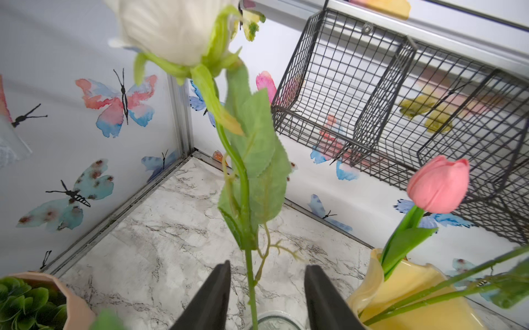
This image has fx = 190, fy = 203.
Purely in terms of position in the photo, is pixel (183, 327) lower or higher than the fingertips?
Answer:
Lower.
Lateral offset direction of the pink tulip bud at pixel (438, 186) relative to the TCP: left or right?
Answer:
Right.
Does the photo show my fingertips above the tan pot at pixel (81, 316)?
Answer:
Yes.
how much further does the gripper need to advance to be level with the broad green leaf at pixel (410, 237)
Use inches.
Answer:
~2.5 in.
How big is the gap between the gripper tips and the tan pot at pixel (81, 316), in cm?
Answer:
~28.1 cm.
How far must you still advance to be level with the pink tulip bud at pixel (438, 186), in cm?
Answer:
~5.6 cm.
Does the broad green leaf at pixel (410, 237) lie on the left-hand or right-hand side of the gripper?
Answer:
Right.
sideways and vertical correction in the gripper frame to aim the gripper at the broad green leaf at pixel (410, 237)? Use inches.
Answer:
Right by 5.3 in / down by 1.8 in.
